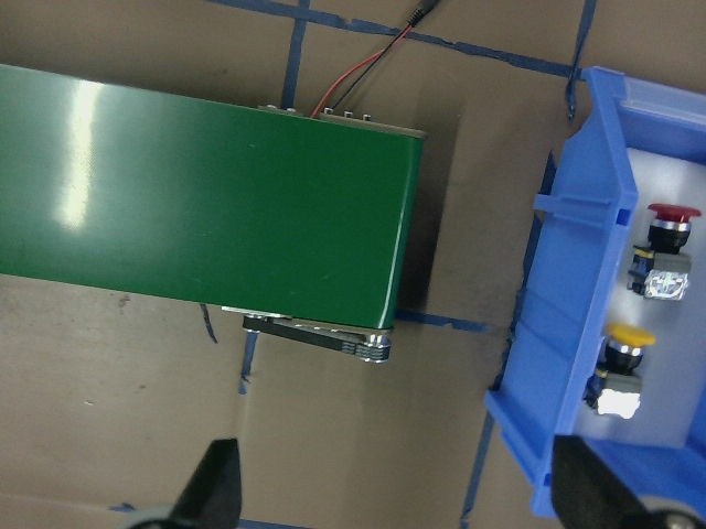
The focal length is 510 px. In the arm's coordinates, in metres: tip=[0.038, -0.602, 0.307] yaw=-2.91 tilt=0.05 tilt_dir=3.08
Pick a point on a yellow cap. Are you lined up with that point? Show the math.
Yellow cap: pixel (629, 335)
Where the gripper would land: (356, 300)
Gap right in the image ≈ 0.235 m
Gap up in the image ≈ -0.044 m
Image right, in the arm's axes = (cos(yaw), sin(yaw)) = (cos(-2.91), sin(-2.91)) = (-0.973, -0.230)
Image up, in the arm's axes = (-sin(yaw), cos(yaw)) = (0.230, -0.973)
Move = gap right × image right + gap up × image up = 0.235 × (-0.973, -0.230) + (-0.044) × (0.230, -0.973) = (-0.239, -0.011) m
Target = tip + move = (0.038, -0.602) + (-0.239, -0.011) = (-0.201, -0.613) m
Distance to move = √((-0.239)² + (-0.011)²) = 0.239 m
Lined up (within 0.02 m)? 0.239 ≥ 0.02, so no
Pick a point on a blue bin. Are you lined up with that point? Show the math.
Blue bin: pixel (641, 120)
Where the gripper would land: (356, 300)
Gap right in the image ≈ 0.222 m
Gap up in the image ≈ 0.133 m
Image right, in the arm's axes = (cos(yaw), sin(yaw)) = (cos(-2.91), sin(-2.91)) = (-0.973, -0.230)
Image up, in the arm's axes = (-sin(yaw), cos(yaw)) = (0.230, -0.973)
Move = gap right × image right + gap up × image up = 0.222 × (-0.973, -0.230) + 0.133 × (0.230, -0.973) = (-0.185, -0.180) m
Target = tip + move = (0.038, -0.602) + (-0.185, -0.180) = (-0.147, -0.782) m
Distance to move = √((-0.185)² + (-0.180)²) = 0.258 m
Lined up (within 0.02 m)? 0.258 ≥ 0.02, so no
